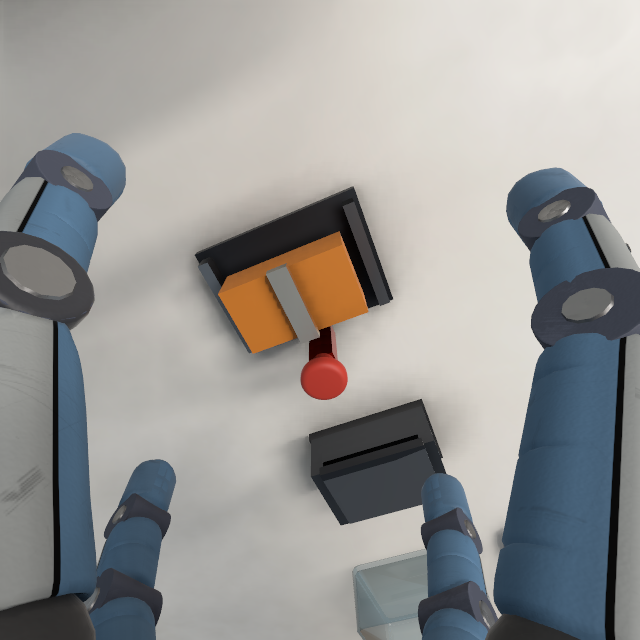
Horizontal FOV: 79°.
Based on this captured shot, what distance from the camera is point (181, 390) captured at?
31.0 cm

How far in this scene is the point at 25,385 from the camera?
0.05 m

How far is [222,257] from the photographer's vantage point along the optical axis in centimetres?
25.2

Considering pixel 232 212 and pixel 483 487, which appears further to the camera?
pixel 483 487

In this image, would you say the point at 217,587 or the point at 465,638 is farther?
the point at 217,587

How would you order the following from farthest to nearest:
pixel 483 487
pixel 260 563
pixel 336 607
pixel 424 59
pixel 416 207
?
pixel 336 607, pixel 260 563, pixel 483 487, pixel 416 207, pixel 424 59

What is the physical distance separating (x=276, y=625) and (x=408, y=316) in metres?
0.45

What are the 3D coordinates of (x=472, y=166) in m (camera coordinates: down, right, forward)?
(-0.092, 0.092, 0.233)

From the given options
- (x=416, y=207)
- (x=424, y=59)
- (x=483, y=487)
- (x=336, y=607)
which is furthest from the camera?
(x=336, y=607)

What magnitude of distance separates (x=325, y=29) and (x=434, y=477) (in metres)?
0.23

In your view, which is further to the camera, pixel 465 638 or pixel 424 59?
pixel 424 59

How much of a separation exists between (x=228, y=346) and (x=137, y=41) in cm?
19.0

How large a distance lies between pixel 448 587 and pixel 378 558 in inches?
13.84

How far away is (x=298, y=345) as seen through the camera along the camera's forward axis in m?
0.29

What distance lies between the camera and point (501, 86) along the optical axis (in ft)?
0.70

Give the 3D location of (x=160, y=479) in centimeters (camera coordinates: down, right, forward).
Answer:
(6.4, -6.4, 15.5)

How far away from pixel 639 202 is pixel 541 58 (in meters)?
0.11

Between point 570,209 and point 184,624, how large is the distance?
0.61 meters

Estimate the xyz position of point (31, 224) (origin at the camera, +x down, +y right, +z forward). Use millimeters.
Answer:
(-16, -50, 67)

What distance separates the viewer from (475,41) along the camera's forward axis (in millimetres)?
204

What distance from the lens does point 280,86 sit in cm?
21.2

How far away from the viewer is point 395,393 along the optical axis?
31.4 cm

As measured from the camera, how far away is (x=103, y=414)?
0.32 m
